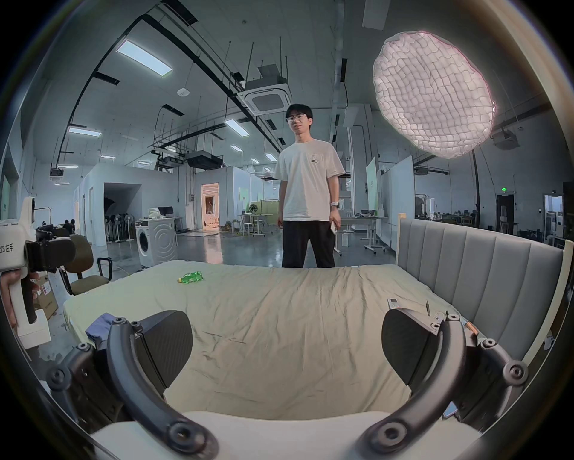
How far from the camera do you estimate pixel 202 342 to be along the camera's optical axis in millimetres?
446

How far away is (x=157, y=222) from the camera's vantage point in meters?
2.33

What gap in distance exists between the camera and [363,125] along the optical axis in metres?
5.43

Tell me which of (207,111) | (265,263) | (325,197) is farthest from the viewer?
(207,111)

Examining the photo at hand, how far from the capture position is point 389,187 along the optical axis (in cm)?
336.9

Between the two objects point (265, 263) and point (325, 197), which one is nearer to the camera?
point (325, 197)

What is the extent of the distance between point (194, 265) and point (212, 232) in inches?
237.94

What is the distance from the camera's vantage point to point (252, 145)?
7464 millimetres

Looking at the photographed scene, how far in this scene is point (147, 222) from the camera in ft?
7.13

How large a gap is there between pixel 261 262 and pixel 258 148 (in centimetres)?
649.8

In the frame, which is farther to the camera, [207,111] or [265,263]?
[207,111]

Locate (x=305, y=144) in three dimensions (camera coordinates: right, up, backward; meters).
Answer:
(0.139, 0.669, -1.211)

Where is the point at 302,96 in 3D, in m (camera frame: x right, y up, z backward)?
(0.589, 4.970, -5.063)

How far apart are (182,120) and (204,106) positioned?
1.47 meters

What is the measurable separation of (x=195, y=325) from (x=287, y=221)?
3.136 ft

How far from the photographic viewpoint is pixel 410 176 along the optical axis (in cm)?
224.4

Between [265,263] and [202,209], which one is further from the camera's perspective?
[202,209]

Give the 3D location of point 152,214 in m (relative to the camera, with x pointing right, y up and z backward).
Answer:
(-2.489, 0.294, -2.485)

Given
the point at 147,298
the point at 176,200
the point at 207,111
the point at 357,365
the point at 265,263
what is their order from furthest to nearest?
1. the point at 176,200
2. the point at 207,111
3. the point at 265,263
4. the point at 147,298
5. the point at 357,365

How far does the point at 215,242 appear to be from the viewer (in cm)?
510.3

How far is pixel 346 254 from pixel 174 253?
3360 mm

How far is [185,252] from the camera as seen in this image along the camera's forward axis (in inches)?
149.51

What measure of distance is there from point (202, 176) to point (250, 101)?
566.3 centimetres
